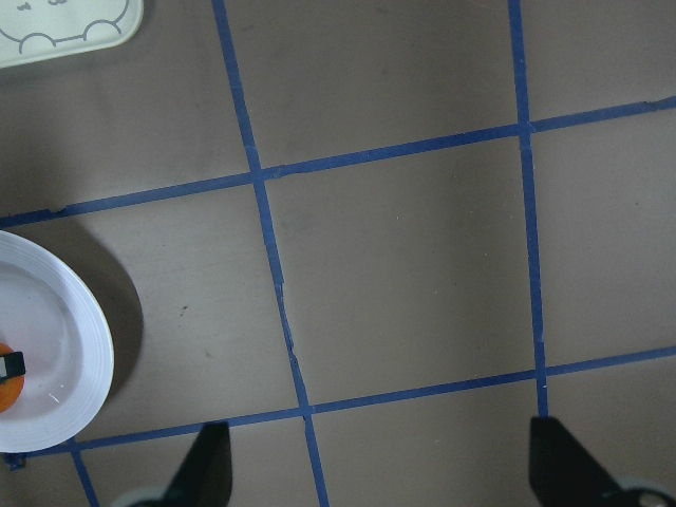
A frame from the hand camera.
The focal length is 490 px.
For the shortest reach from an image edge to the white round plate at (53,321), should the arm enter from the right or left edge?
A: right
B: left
B
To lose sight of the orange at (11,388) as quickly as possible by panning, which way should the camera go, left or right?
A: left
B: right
B
